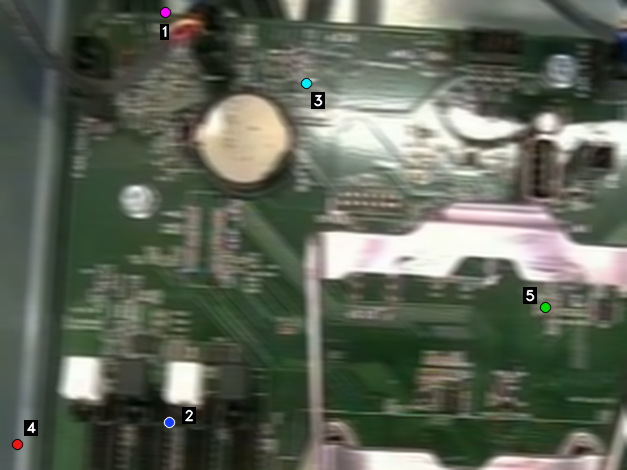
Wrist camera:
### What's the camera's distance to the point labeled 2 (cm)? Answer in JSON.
{"estimate_cm": 16.6}

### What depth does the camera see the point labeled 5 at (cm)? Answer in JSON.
{"estimate_cm": 16.7}

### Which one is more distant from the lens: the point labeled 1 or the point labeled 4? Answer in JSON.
{"estimate": "point labeled 1"}

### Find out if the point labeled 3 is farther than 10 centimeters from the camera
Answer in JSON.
{"estimate": true}

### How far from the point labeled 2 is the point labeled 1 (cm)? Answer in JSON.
{"estimate_cm": 10.4}

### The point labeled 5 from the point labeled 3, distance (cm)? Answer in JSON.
{"estimate_cm": 7.5}

